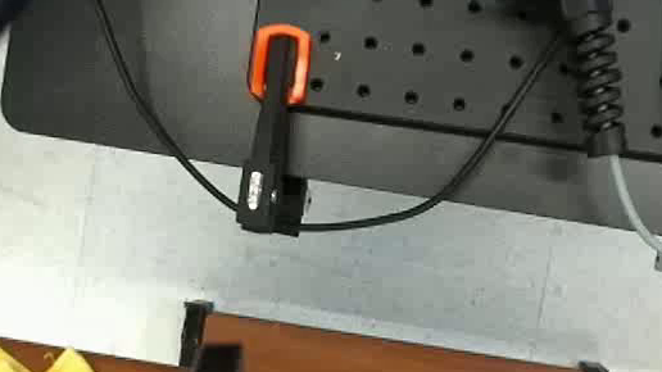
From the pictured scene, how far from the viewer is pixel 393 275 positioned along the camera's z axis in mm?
1158

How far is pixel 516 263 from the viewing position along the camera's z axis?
1.145 meters

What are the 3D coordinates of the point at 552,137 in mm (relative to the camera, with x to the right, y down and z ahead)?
(111, -24, 473)

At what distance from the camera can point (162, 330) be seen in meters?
1.182

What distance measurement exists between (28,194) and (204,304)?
0.878 ft

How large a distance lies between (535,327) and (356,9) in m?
0.751

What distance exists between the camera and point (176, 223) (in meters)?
1.182

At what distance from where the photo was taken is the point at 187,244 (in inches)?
46.46

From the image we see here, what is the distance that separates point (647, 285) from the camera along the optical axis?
1131mm

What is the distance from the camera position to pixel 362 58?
47.9 cm

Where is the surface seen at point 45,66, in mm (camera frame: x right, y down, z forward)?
(-153, -63, 515)

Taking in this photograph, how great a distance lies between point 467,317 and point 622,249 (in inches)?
8.06

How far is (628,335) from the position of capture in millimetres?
1131

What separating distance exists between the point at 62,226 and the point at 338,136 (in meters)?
0.786

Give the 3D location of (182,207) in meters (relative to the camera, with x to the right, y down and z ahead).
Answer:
(-0.185, 0.028, 1.182)

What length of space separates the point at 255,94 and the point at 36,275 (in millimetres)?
803

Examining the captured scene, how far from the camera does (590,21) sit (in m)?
0.428
